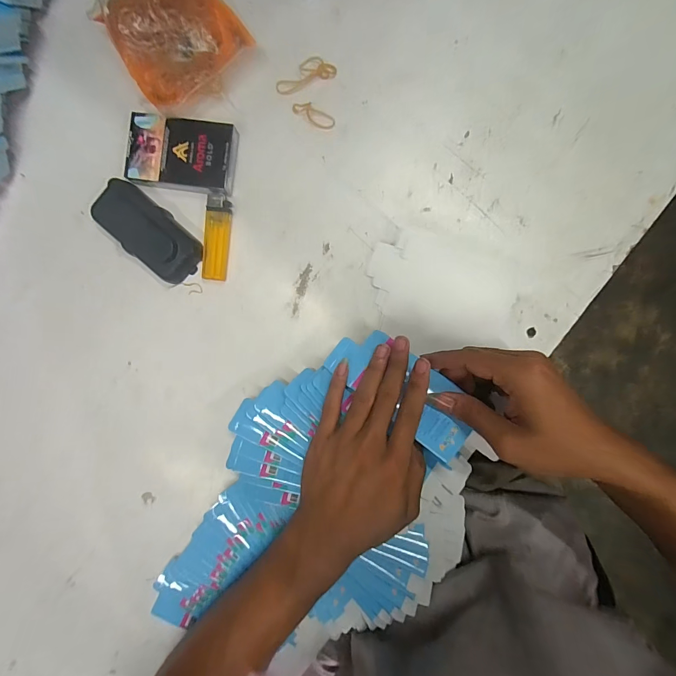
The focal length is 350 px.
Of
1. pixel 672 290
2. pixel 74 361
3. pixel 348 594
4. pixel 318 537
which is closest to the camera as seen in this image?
pixel 318 537

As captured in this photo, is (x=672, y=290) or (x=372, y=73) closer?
(x=372, y=73)

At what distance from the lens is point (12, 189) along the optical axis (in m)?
0.344

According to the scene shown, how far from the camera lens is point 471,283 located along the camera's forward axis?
0.329 metres

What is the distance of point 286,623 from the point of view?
0.273 metres

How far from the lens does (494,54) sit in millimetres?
327

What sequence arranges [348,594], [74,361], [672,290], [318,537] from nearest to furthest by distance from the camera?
[318,537] < [348,594] < [74,361] < [672,290]

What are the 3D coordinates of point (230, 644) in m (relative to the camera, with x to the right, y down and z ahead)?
(-0.086, 0.243, 0.275)

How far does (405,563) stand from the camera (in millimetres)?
312

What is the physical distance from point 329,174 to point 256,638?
15.88 inches

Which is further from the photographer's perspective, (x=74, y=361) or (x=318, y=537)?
(x=74, y=361)

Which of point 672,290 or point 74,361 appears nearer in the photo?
point 74,361

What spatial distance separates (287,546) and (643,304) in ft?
3.733

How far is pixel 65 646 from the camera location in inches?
14.18

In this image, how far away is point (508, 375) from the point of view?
247mm

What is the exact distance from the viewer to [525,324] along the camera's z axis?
333mm

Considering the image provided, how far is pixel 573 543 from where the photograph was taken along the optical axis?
0.365 metres

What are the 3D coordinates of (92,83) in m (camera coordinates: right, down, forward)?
(-0.239, -0.247, 0.336)

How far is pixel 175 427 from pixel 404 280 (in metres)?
0.273

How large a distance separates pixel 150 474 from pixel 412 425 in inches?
10.70

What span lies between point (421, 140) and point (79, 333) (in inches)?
15.18

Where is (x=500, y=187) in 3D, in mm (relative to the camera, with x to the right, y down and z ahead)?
(155, -143, 329)

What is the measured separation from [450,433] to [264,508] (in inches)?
7.17
